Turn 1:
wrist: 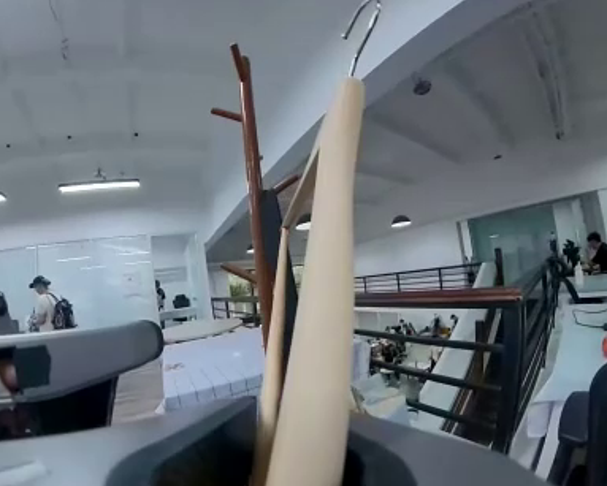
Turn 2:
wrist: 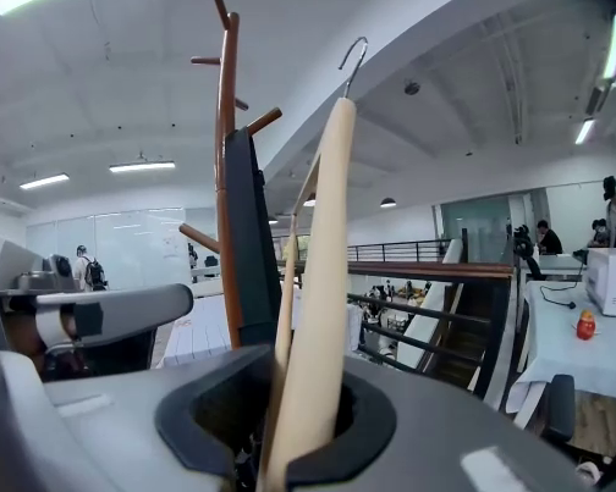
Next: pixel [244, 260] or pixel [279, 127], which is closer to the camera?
Pixel [244, 260].
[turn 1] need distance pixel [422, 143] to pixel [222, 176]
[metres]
3.69 meters.
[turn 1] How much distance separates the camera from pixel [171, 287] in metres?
4.33 meters.
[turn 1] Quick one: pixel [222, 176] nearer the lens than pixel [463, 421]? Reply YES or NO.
NO.
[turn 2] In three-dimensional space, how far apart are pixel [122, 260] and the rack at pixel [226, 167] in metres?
4.58 meters.
